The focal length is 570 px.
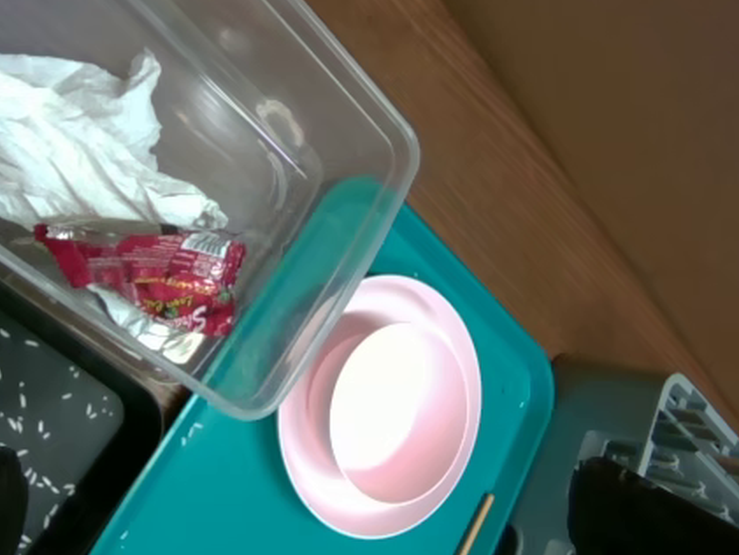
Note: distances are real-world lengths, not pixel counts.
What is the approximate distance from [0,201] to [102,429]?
0.14 metres

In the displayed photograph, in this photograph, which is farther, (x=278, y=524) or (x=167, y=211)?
(x=278, y=524)

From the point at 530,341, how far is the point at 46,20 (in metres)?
0.44

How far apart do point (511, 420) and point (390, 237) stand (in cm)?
21.0

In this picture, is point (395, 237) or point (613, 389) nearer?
point (395, 237)

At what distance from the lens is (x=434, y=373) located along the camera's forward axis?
45.6 centimetres

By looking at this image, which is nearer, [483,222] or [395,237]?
[395,237]

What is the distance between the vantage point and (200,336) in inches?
12.96

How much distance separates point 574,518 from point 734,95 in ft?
1.49

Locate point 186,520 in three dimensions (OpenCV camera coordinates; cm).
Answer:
(-11.2, 14.9, 33.8)

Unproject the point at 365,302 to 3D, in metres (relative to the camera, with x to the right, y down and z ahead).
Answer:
(-0.004, 0.019, 0.417)

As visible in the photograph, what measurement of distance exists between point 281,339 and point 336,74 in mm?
148

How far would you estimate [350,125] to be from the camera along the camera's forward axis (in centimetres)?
33.7

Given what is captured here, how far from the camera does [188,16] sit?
336 mm

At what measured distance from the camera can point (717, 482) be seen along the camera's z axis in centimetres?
63.0

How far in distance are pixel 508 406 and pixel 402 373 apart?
13.4cm

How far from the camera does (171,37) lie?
1.109 ft

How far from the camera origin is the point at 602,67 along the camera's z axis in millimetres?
481

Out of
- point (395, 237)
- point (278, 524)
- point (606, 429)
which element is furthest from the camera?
point (606, 429)

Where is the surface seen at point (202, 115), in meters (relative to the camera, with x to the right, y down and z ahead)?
(-0.106, -0.103, 0.352)

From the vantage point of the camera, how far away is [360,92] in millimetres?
312

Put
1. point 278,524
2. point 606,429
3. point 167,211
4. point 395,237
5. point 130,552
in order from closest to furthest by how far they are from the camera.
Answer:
point 167,211 < point 130,552 < point 278,524 < point 395,237 < point 606,429

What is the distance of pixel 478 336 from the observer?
0.50 m
